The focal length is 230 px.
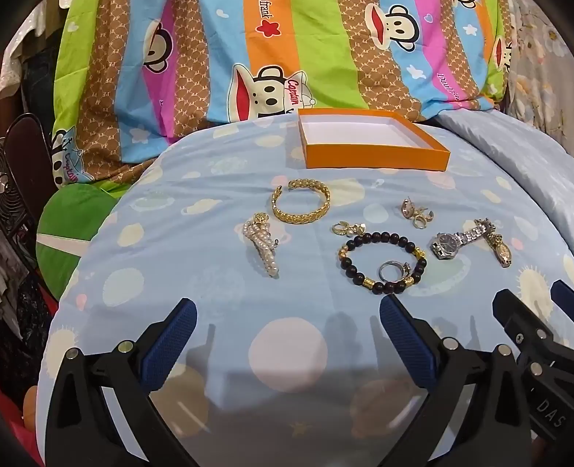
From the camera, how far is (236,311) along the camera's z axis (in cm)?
14.4

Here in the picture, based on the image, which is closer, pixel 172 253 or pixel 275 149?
pixel 172 253

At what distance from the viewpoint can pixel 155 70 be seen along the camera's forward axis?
450 mm

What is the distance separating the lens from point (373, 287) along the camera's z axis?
144 millimetres

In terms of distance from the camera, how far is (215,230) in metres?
0.20

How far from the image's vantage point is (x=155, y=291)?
0.513 feet

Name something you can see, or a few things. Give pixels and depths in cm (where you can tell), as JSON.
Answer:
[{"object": "striped cartoon-monkey quilt", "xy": [250, 60], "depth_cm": 43.4}, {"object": "empty orange box", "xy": [374, 159], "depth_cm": 25.5}, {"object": "green cushion", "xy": [71, 228]}, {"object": "black fan", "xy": [12, 199]}, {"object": "gold cuff bracelet", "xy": [302, 217]}, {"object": "silver watch", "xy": [454, 241], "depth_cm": 16.0}]

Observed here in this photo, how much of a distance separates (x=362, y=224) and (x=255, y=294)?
10.9 cm

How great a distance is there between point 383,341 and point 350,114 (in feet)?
1.38

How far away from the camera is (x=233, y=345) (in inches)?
4.96

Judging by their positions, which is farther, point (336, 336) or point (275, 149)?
point (275, 149)

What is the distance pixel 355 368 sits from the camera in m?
0.11

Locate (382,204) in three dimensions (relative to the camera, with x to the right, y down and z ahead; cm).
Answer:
(9.6, -2.9, 21.0)

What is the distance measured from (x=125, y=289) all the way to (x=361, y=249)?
0.676ft

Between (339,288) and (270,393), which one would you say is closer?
(270,393)

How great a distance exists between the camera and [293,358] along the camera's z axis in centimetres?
11.9

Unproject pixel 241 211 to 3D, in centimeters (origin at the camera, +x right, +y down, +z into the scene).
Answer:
(-4.5, -2.2, 21.9)

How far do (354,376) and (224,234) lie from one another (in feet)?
0.51
